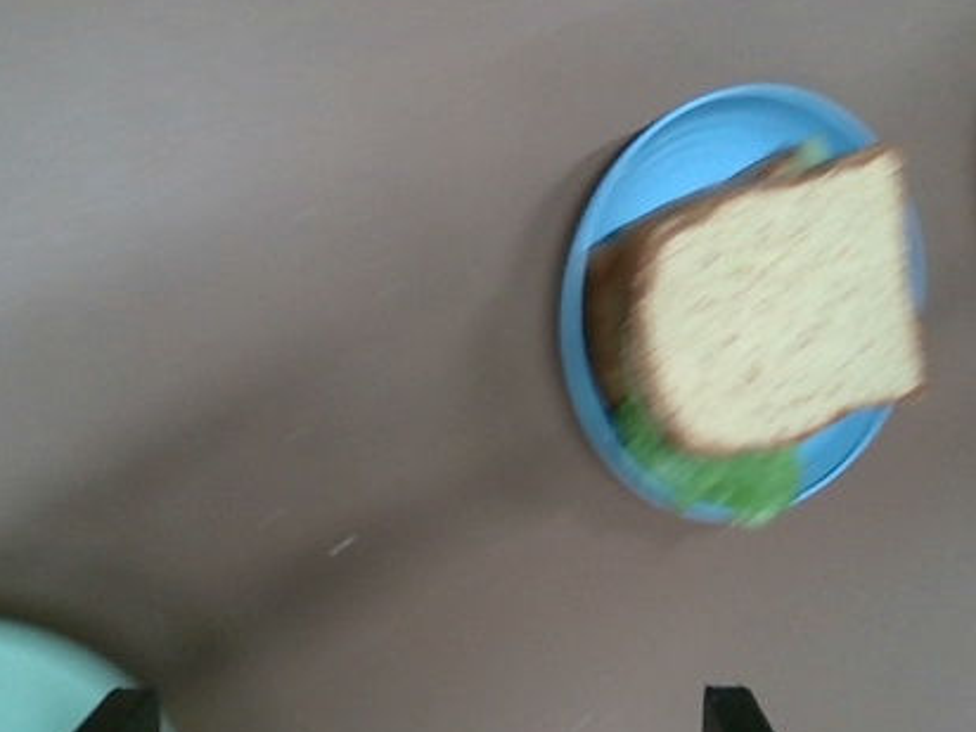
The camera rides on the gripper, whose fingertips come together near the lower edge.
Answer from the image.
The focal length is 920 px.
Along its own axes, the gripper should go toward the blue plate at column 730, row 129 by 12.0 cm right and 14.5 cm up.
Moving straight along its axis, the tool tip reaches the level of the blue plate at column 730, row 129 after 27.6 cm.
